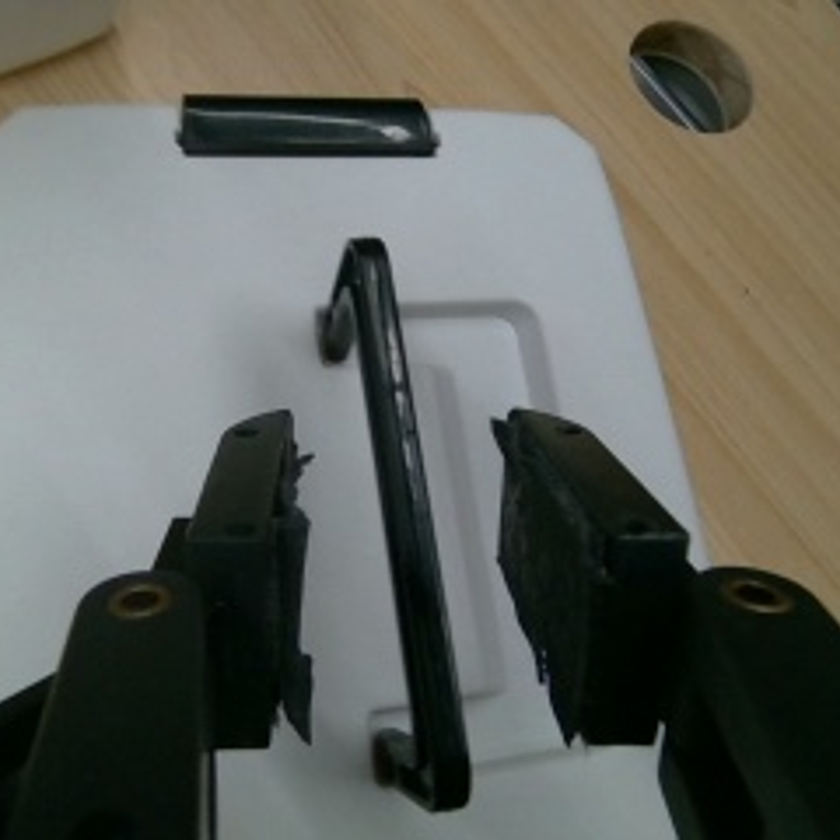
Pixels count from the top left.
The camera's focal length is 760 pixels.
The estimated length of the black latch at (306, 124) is 6.9 cm.
